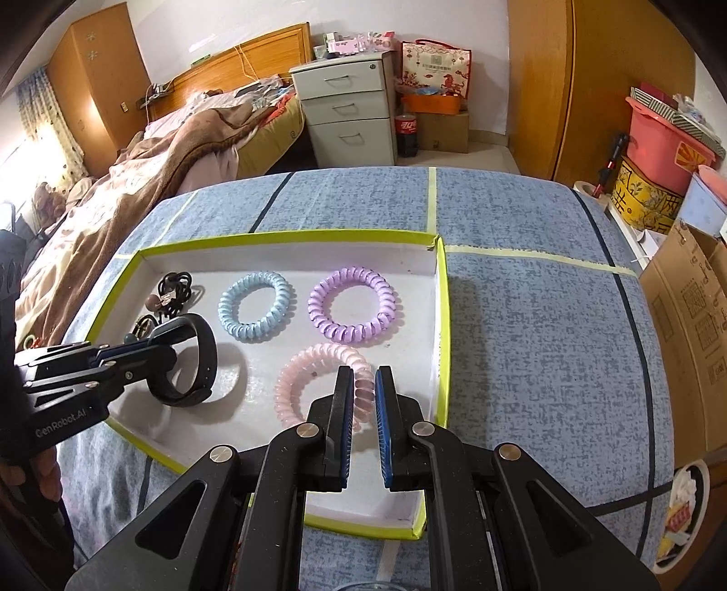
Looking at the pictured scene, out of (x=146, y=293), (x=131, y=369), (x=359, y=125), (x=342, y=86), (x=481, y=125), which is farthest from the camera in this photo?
(x=481, y=125)

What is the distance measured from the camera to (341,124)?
105.4 cm

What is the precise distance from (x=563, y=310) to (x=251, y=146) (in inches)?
40.37

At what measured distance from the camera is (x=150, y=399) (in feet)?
0.48

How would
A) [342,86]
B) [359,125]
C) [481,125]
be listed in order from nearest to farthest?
1. [342,86]
2. [359,125]
3. [481,125]

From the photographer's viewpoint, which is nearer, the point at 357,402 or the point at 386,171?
the point at 357,402

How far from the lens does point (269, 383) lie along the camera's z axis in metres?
0.15

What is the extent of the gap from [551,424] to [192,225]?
0.36 m

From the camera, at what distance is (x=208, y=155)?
643mm

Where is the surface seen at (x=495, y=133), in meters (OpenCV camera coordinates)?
(0.775, -0.996, 1.262)

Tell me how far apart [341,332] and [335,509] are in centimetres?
9.3

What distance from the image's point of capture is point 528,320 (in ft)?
0.48

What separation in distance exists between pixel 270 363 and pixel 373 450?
0.08 meters

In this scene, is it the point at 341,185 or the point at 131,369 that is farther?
the point at 341,185

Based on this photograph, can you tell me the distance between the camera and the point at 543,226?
0.610 ft

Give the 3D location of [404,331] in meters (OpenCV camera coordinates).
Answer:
(0.024, 0.014, 0.153)

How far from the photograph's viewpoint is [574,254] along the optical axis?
16.6cm

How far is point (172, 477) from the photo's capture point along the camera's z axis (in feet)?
0.38

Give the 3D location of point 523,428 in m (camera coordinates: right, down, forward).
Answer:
(0.080, 0.061, 0.112)

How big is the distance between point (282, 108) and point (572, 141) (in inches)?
44.32

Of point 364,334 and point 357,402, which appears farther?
point 364,334

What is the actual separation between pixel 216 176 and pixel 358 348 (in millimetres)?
763

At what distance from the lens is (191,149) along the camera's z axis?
584 mm
